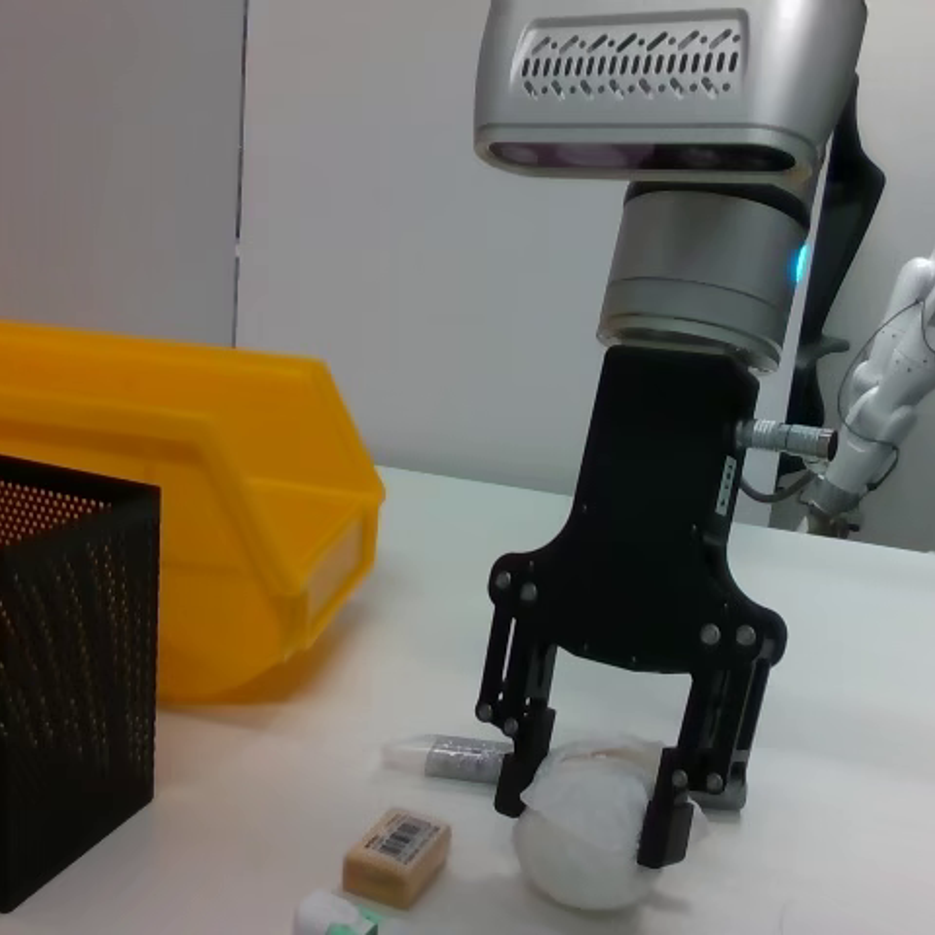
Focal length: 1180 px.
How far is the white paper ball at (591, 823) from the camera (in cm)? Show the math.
Physical size: about 3.7 cm
Endpoints: (517, 822), (641, 824)
Size in the image = sqrt((641 - 517)^2 + (824 - 822)^2) = 124 px
Distance = focal length * physical size / size in the image = 1180 * 3.7 / 124 = 35.2 cm
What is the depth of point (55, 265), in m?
0.65
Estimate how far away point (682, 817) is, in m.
0.34
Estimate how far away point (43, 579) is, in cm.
32.7
